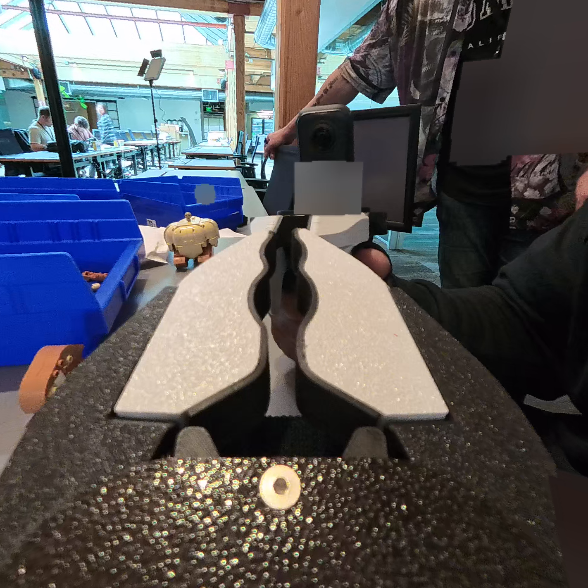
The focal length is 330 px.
Input: Find the distance between the surface at (x=449, y=420) and the camera.
Output: 66 millimeters
Input: Of the surface at (x=95, y=324) and the surface at (x=220, y=380), which lies nearer to the camera?
Output: the surface at (x=220, y=380)
Input: between the surface at (x=42, y=13) and the surface at (x=584, y=397) which is further from camera
Output: the surface at (x=42, y=13)
Input: what is distance of the surface at (x=498, y=251) to the camera
Output: 790 millimeters
Input: For the log: distance between the surface at (x=449, y=420) and the surface at (x=42, y=13)?
Output: 1702 millimeters
